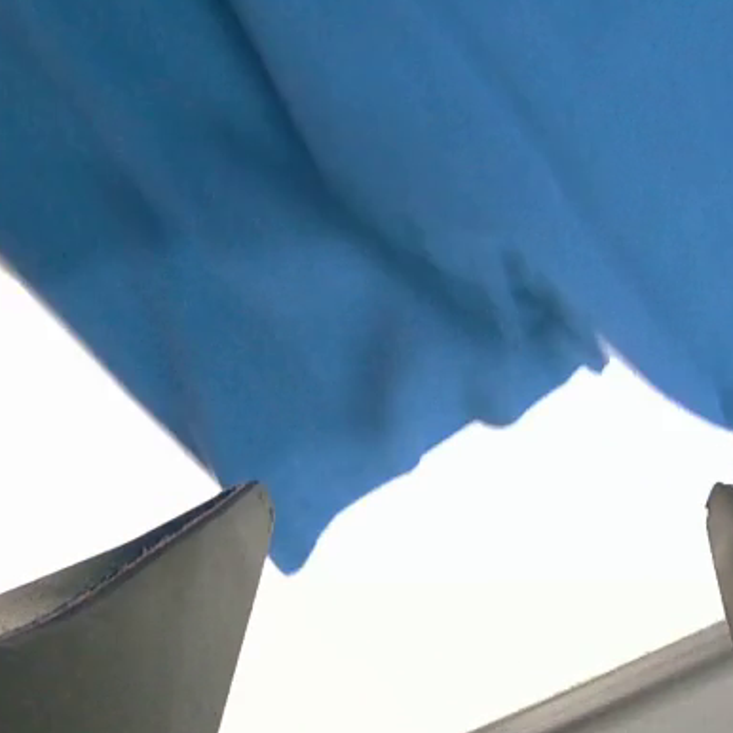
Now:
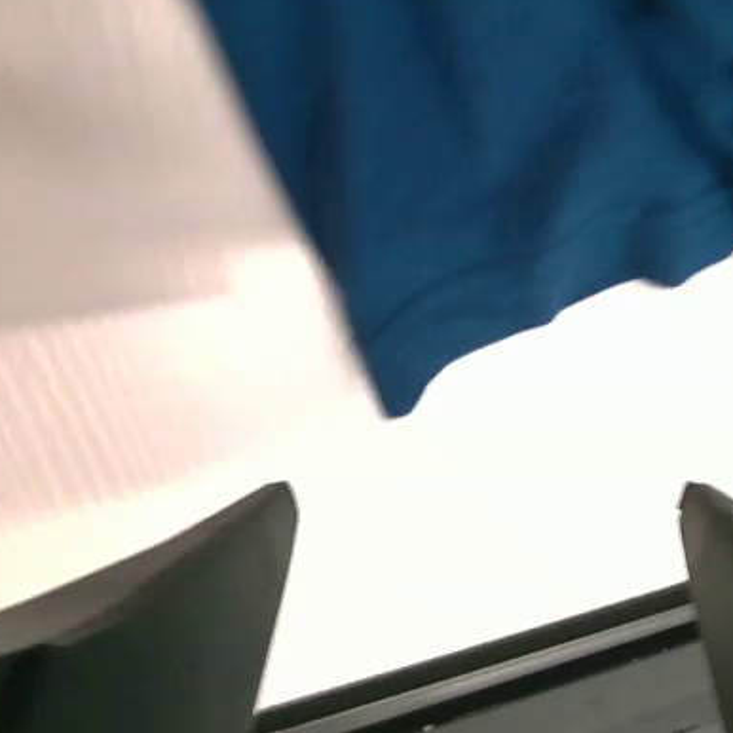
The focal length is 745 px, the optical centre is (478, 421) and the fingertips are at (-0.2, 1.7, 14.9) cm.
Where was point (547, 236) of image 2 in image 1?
[389, 411]
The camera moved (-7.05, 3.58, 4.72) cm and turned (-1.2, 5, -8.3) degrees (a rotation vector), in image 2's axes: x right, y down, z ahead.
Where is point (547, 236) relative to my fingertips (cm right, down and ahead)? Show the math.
In image 1: (389, 411)
Lens distortion: small
Without the rotation = (389, 411) rotated by (1.2, -5, 8.3) degrees = (326, 377)
Disparity in x = 326 − 547 = -221 px
Pixels from centre = 326 − 478 = -152 px
Depth = (focal length × move right − pixels from centre × move ahead) / disparity = (745 × (-7.05) − (-152) × 4.72) / (-221) = (-5252.25 − (-717.44)) / (-221) = -4534.81 / (-221) = 20.5 cm
Right of the camera = (x − centre x) × depth / focal length = (547 − 478) × 20.5 / 745 = 1.9 cm
Down from the camera = (y − centre y) × depth / focal length = (236 − 421) × 20.5 / 745 = -5.1 cm
Offset = (right, down, depth) − fingertips = (1.9, -5.1, 20.5) − (-0.2, 1.7, 14.9) = (2.1, -6.8, 5.6) cm
Would closing now pinch that exact spot? no
